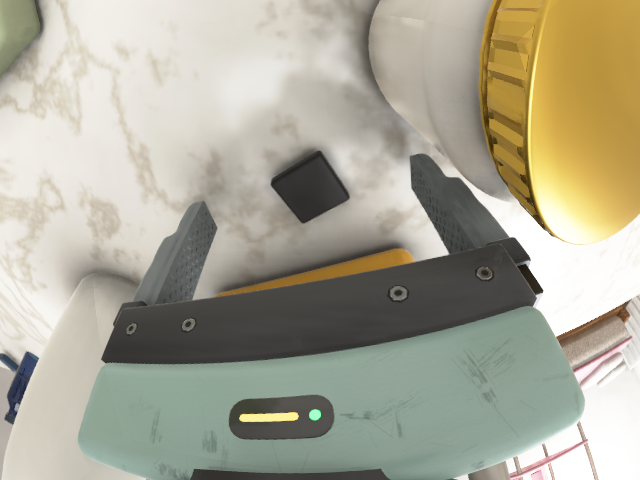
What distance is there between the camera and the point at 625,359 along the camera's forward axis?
200.7 cm

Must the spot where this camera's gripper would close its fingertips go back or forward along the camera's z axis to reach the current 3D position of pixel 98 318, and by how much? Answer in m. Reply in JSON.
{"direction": "forward", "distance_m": 0.020}

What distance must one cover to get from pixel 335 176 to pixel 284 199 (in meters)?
0.032

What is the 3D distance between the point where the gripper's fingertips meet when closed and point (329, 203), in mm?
21

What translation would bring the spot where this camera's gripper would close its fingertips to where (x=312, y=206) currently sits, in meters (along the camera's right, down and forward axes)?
(0.003, 0.006, 0.017)

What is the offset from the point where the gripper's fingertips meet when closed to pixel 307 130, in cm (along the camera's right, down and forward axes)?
(0.0, -3.3, -0.4)

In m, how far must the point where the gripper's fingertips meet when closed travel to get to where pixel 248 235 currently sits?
0.060

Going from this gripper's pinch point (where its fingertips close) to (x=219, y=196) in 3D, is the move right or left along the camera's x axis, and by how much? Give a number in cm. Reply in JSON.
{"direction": "left", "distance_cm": 5.4}

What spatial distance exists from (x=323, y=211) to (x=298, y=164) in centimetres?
3.2

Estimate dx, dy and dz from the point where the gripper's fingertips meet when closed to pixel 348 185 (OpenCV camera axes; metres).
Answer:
(0.024, -0.007, 0.019)

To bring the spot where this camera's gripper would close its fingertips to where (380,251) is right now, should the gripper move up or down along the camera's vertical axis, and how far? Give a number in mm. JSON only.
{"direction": "down", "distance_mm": 33}

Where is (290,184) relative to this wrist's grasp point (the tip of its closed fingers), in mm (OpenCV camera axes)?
(-9, -6, 8)

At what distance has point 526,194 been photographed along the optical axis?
50 mm

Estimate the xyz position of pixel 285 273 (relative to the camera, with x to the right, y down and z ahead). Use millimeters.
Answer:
(-25, 25, 212)

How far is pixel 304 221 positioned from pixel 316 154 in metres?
0.043

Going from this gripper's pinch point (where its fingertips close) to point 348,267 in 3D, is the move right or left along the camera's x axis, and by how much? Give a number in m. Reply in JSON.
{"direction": "right", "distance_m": 0.026}

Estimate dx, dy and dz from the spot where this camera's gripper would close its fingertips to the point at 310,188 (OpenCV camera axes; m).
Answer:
(0.002, -0.004, 0.010)

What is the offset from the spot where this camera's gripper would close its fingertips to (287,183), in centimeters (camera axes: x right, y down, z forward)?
(-1.1, -0.6, 0.7)

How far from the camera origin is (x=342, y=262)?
208 millimetres

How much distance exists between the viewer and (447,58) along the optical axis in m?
0.055
